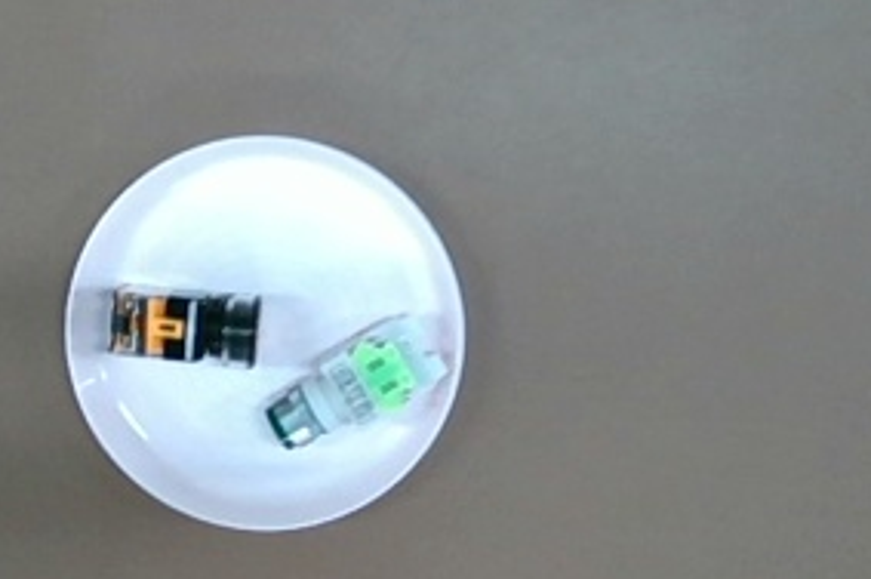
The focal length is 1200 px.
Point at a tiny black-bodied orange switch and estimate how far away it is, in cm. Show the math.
Pixel: (183, 324)
Edge pixels: (113, 321), (257, 333)
Apparent span = sqrt((257 - 113)^2 + (333 - 321)^2) = 144 px
Actual span ≈ 6.5 cm
Distance from the camera = focal length * actual span / apparent span = 1200 * 6.5 / 144 = 54.2 cm
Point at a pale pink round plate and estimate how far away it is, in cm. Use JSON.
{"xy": [413, 238], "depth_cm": 55.0}
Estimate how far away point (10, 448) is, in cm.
58.1
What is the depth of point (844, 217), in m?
0.550
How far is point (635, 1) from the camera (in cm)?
53.7
